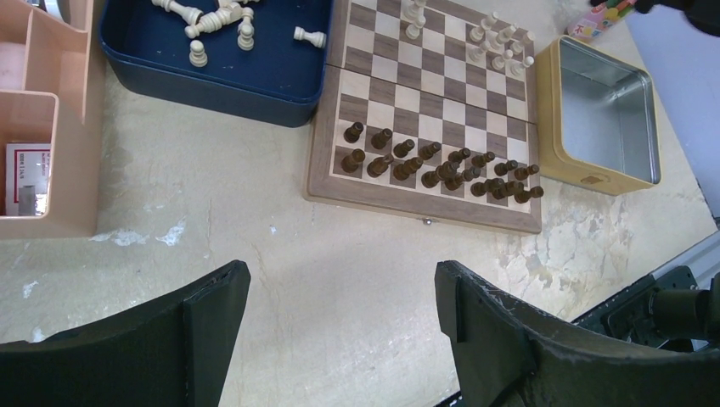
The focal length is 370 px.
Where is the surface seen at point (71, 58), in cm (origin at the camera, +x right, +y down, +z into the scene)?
(-24.8, -12.6, 30.5)

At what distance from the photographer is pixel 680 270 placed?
539 millimetres

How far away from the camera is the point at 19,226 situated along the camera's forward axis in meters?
0.240

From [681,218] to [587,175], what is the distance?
24.8 centimetres

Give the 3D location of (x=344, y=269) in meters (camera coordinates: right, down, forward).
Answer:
(-0.022, 0.063, 0.372)

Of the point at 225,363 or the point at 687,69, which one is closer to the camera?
the point at 225,363

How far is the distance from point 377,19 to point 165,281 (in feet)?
1.161

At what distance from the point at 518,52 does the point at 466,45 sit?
3.11 inches

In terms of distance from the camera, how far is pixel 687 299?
458 mm

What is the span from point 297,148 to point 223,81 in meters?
0.098

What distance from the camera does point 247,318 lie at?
33.2cm

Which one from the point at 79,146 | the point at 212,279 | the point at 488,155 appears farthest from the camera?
the point at 488,155

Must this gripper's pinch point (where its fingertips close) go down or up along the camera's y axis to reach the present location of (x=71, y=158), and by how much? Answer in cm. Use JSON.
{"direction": "up", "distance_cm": 6.0}

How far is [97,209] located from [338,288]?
0.225 metres

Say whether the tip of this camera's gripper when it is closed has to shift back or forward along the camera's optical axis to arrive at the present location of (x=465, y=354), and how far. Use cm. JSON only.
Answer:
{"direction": "back", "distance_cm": 3.3}

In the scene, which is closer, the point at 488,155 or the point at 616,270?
the point at 488,155

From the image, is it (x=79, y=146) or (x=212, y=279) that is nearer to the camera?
(x=212, y=279)

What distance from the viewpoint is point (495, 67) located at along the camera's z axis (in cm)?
46.7

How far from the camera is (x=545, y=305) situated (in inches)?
17.80

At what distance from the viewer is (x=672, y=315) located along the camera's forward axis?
0.464 m

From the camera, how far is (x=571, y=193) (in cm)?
50.7

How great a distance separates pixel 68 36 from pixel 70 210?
148mm

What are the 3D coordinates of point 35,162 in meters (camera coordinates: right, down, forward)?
(-0.260, -0.035, 0.284)

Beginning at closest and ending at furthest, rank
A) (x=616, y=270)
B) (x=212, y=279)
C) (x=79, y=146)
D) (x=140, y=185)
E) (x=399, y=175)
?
(x=212, y=279) < (x=79, y=146) < (x=140, y=185) < (x=399, y=175) < (x=616, y=270)

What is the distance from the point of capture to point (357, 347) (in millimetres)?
361

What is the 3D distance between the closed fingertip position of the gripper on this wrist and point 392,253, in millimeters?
250

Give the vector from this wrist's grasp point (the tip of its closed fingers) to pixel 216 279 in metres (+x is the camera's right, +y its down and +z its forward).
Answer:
(-0.040, -0.002, -0.032)
